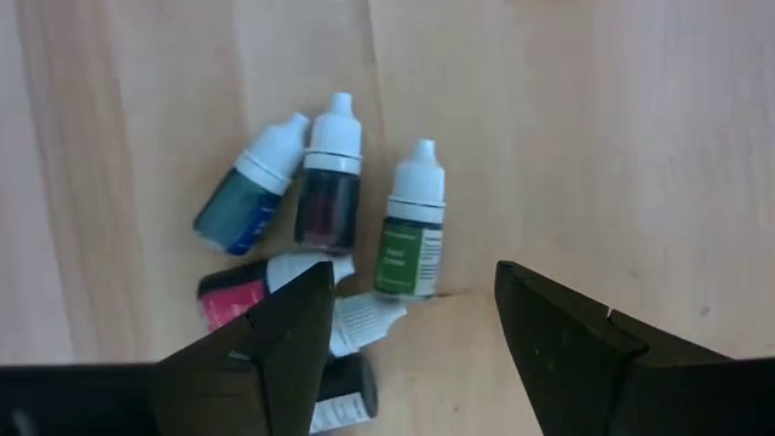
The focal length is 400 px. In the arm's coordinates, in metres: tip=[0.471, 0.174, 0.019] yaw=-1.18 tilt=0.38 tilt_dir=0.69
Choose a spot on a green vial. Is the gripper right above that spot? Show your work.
Green vial: at (406, 236)
Going straight down, the gripper lands at: (423, 279)
Gap right in the image: about -0.005 m
Gap up in the image: about 0.012 m
Image right, in the arm's axes = (cos(yaw), sin(yaw)) = (cos(-1.18), sin(-1.18)) = (0.381, -0.925)
Image up, in the arm's axes = (-sin(yaw), cos(yaw)) = (0.925, 0.381)
Move = gap right * image right + gap up * image up = -0.005 * (0.381, -0.925) + 0.012 * (0.925, 0.381) = (0.009, 0.009) m
Target = tip + move = (0.471, 0.174) + (0.009, 0.009) = (0.480, 0.183) m
Distance to move = sqrt(0.009^2 + 0.009^2) = 0.013 m
Lined up (within 0.02 m)? 0.013 < 0.02, so yes
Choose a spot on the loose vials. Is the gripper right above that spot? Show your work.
Loose vials: at (329, 230)
Going straight down, the gripper lands at: (423, 279)
Gap right in the image: about -0.028 m
Gap up in the image: about 0.014 m
Image right, in the arm's axes = (cos(yaw), sin(yaw)) = (cos(-1.18), sin(-1.18)) = (0.381, -0.925)
Image up, in the arm's axes = (-sin(yaw), cos(yaw)) = (0.925, 0.381)
Move = gap right * image right + gap up * image up = -0.028 * (0.381, -0.925) + 0.014 * (0.925, 0.381) = (0.002, 0.031) m
Target = tip + move = (0.471, 0.174) + (0.002, 0.031) = (0.473, 0.205) m
Distance to move = sqrt(0.002^2 + 0.031^2) = 0.031 m
Lined up (within 0.02 m)? 0.031 >= 0.02, so no
